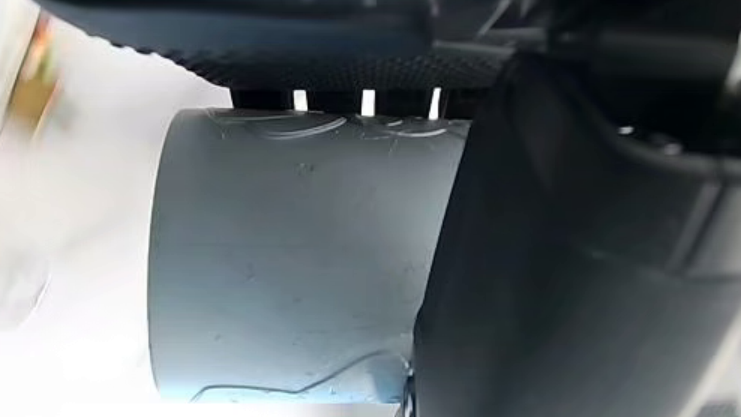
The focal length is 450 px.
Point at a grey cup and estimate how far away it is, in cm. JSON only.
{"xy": [285, 264], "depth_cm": 8.4}
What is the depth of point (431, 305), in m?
0.069
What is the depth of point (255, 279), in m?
0.084
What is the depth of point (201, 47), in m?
0.061
